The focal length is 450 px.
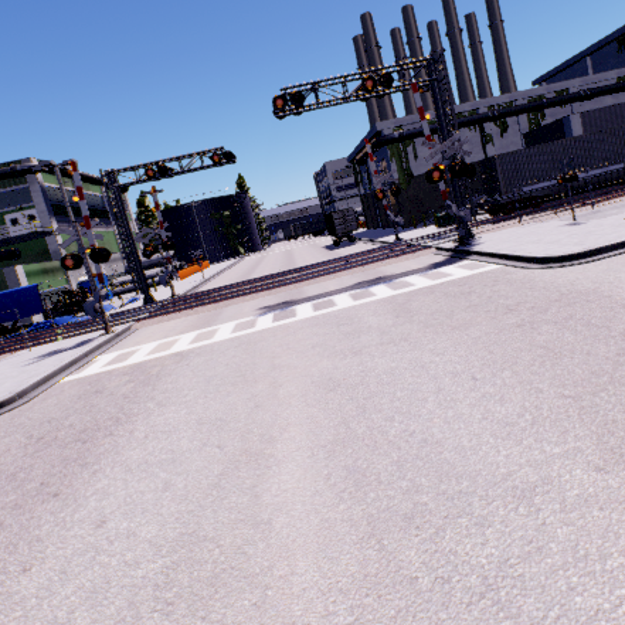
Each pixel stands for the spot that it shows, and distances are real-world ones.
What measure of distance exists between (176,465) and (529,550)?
189 inches

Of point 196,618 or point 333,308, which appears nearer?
point 196,618

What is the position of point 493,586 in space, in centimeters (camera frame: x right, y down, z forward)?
(132, 196, 337)

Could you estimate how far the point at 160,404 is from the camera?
9732 millimetres

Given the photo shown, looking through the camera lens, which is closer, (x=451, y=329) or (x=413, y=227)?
(x=451, y=329)

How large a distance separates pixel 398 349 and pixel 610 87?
49.4 m

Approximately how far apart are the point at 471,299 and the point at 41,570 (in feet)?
32.1

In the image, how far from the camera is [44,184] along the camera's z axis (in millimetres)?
45481

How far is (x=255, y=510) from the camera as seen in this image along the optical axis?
5137mm

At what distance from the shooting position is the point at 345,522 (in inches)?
178

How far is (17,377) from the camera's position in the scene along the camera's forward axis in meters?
15.7

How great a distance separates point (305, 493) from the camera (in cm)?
518

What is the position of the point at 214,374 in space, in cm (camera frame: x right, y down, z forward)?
(-221, 139, 1087)

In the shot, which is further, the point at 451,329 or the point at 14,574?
the point at 451,329

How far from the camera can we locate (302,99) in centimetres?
1945

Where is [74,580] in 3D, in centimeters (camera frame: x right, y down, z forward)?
(-230, 259, 490)

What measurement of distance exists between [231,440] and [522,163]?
27.1m

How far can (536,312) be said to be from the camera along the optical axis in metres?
9.05

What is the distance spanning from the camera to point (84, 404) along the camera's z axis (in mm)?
11320

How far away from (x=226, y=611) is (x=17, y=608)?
224 centimetres

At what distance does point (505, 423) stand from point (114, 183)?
29337 mm

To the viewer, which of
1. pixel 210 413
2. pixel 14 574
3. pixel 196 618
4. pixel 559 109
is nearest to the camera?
pixel 196 618

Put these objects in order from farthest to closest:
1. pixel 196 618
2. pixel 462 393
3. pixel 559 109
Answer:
pixel 559 109 → pixel 462 393 → pixel 196 618
